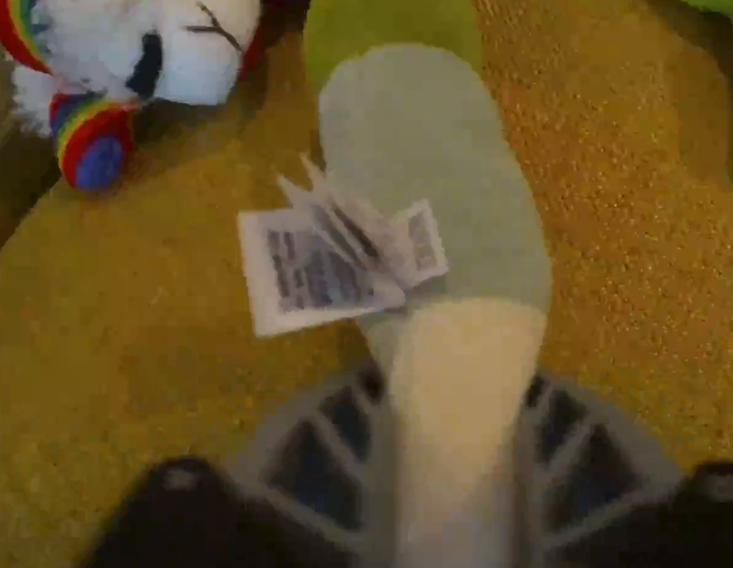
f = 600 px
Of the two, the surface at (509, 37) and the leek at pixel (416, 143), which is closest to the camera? leek at pixel (416, 143)
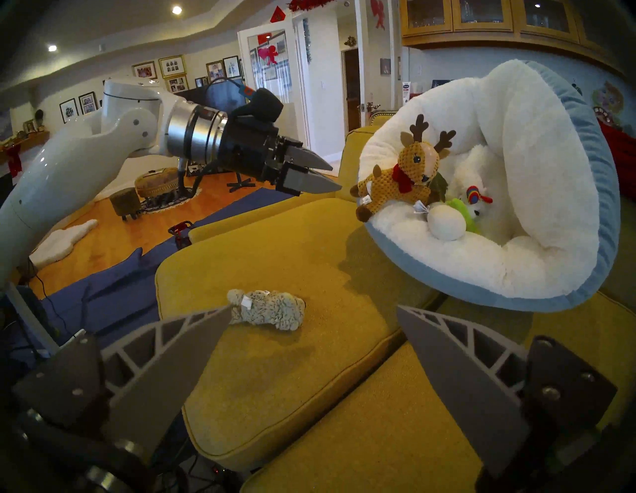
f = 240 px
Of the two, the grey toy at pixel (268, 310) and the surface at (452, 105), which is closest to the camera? grey toy at pixel (268, 310)
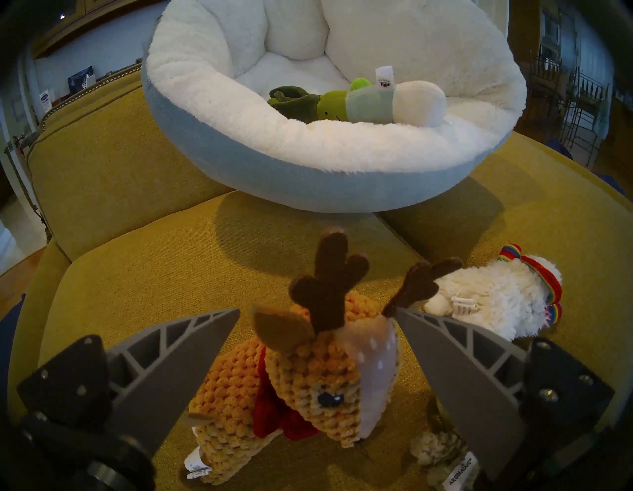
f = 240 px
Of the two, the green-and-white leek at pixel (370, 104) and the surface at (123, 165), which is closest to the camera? green-and-white leek at pixel (370, 104)
